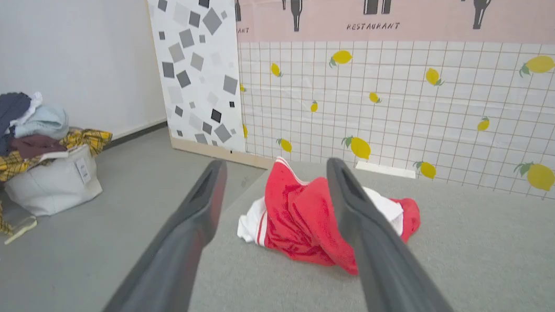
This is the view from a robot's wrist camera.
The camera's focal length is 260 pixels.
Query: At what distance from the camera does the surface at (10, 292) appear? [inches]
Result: 28 inches.
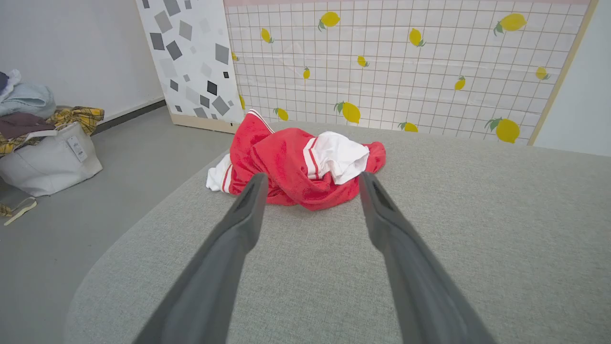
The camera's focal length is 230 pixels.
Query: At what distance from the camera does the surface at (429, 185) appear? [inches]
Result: 13 inches.
